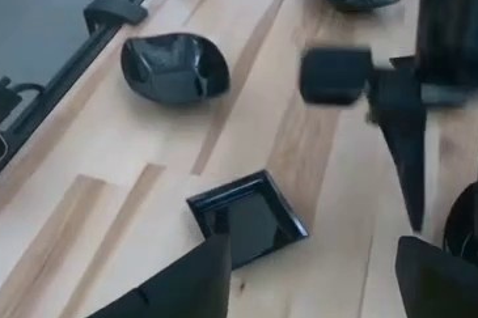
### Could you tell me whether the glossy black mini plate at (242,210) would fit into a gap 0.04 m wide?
no

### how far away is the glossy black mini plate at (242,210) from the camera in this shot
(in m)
0.296

